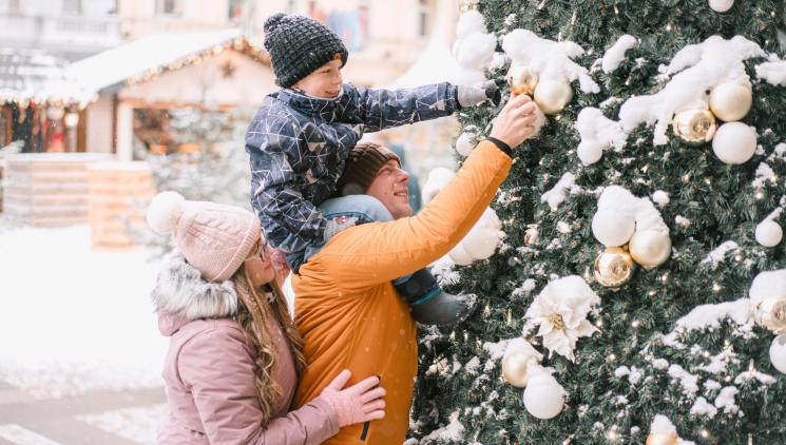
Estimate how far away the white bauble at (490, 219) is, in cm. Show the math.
Edge pixels: (475, 225), (502, 225)
True span ≈ 6.0 cm
Span in pixels = 502 - 475 = 27 px
Focal length ≈ 800 px
Distance = focal length · true span / span in pixels = 800 · 6.0 / 27 = 177.8 cm
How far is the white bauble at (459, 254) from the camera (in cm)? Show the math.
Edge pixels: (456, 245), (469, 264)
True span ≈ 5.4 cm
Span in pixels = √((469 - 456)² + (264 - 245)²) = 23 px
Distance = focal length · true span / span in pixels = 800 · 5.4 / 23 = 187.8 cm
